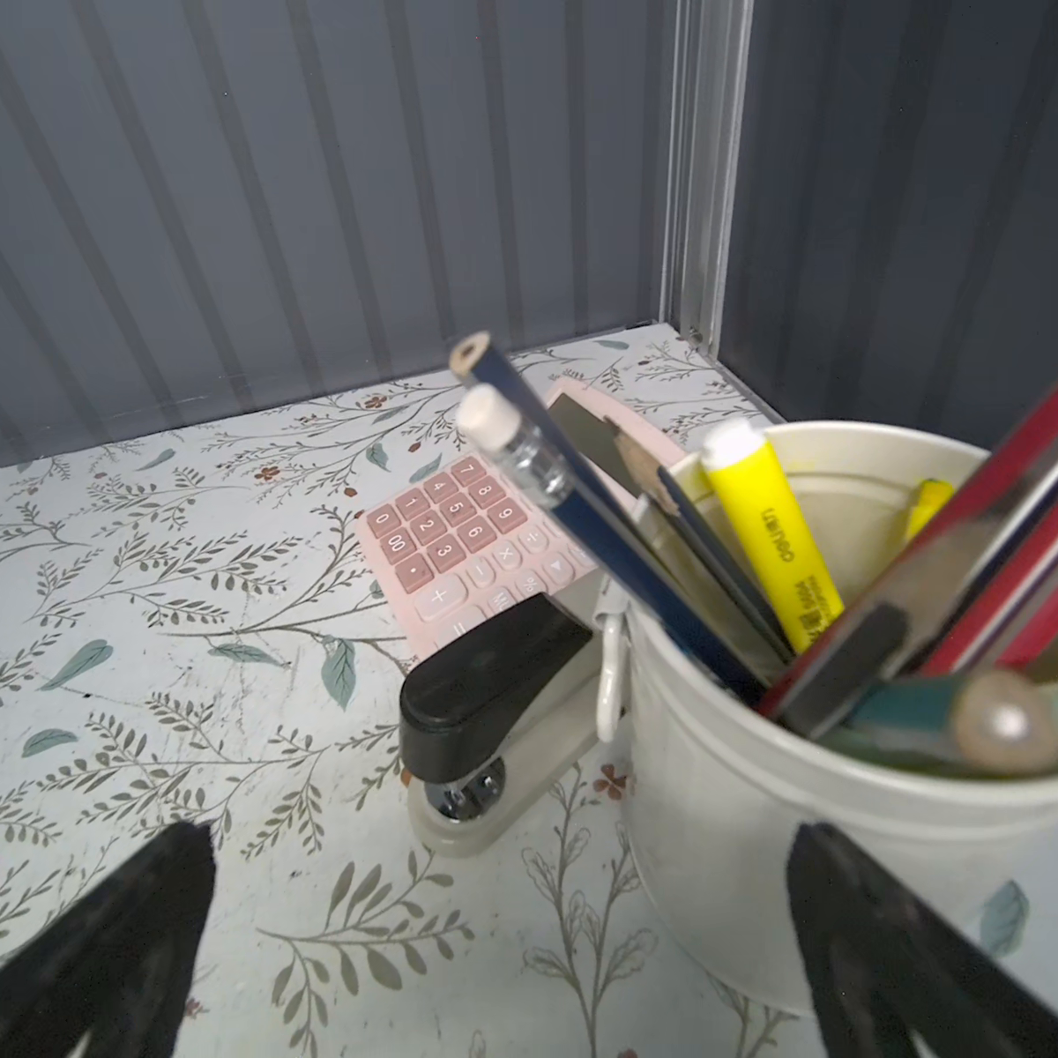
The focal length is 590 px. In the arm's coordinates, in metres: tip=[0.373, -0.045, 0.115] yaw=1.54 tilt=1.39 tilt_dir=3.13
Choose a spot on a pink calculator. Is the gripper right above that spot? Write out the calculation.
Pink calculator: pixel (465, 548)
Where the gripper would land: (537, 1055)
Error right in the picture ≈ -0.022 m
Error up in the picture ≈ 0.171 m
Picture right, in the arm's axes = (cos(yaw), sin(yaw)) = (cos(1.54), sin(1.54)) = (0.031, 1.000)
Picture up, in the arm's axes = (-sin(yaw), cos(yaw)) = (-1.000, 0.031)
Move = error right × picture right + error up × picture up = -0.022 × (0.031, 1.000) + 0.171 × (-1.000, 0.031) = (-0.172, -0.017) m
New position = tip + move = (0.373, -0.045) + (-0.172, -0.017) = (0.201, -0.062) m
Distance to move = √((-0.172)² + (-0.017)²) = 0.173 m
Lined up (within 0.02 m)? 0.173 ≥ 0.02, so no
